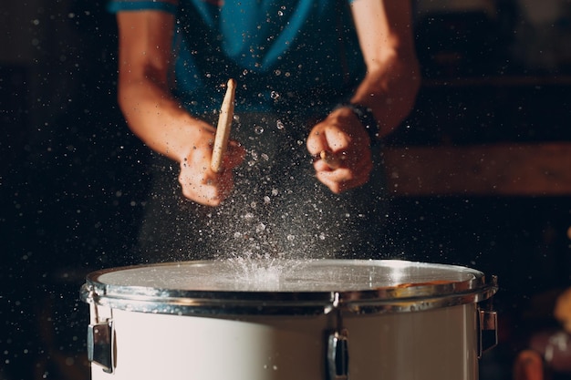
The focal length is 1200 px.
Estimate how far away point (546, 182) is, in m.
1.572
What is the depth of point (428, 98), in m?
1.575
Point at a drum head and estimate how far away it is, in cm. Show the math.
Location: (286, 285)
Edges: (82, 289), (494, 285)
Size in pixels = sqrt((494 - 82)**2 + (289 - 285)**2) = 412 px
Physical size ~ 40.5 cm
Depth = focal length * physical size / size in pixels = 1200 * 40.5 / 412 = 118.0 cm
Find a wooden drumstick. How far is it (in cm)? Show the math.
Location: (223, 127)
Edges: (215, 172), (233, 79)
Size in pixels = sqrt((233 - 215)**2 + (172 - 79)**2) = 95 px
Physical size ~ 10.0 cm
Depth = focal length * physical size / size in pixels = 1200 * 10.0 / 95 = 126.3 cm
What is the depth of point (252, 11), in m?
1.576
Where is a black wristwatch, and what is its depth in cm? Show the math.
Location: (365, 119)
Edges: (349, 103), (378, 138)
Size in pixels = sqrt((378 - 349)**2 + (138 - 103)**2) = 45 px
Physical size ~ 6.0 cm
Depth = focal length * physical size / size in pixels = 1200 * 6.0 / 45 = 160.0 cm
